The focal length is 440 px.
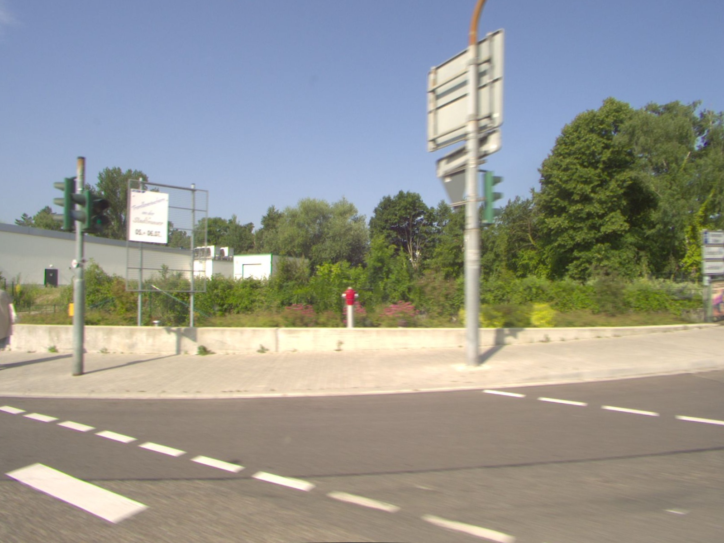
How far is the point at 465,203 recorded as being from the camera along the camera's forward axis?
25.1 feet

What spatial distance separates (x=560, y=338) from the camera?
9.35 meters

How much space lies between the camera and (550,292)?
23.0 meters

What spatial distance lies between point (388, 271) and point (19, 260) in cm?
4456

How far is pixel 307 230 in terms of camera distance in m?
68.4

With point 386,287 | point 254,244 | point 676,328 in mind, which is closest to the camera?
point 676,328

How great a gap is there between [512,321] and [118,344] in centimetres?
859

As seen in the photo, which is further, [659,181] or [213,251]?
[213,251]

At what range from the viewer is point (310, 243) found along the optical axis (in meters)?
67.7

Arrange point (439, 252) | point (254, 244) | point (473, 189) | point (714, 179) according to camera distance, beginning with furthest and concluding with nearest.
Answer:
point (254, 244), point (439, 252), point (714, 179), point (473, 189)

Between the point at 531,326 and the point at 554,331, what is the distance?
2.08 ft

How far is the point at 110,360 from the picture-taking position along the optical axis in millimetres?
8223

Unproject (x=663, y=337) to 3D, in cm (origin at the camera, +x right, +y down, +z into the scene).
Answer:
(626, 132, 933)

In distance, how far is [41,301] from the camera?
34.5 m

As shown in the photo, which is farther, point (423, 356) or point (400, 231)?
point (400, 231)

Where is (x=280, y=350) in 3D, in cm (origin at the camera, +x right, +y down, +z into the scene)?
(-166, 154, 897)

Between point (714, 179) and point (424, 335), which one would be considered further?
point (714, 179)

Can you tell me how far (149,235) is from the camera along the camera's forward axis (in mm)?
10749

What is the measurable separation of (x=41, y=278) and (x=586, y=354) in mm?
58176

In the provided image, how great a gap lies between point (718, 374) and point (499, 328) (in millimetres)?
3542

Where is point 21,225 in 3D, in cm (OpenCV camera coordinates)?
(-3745, -489, 4807)

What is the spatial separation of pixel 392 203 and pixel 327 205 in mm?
15439

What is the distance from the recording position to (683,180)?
34558 millimetres
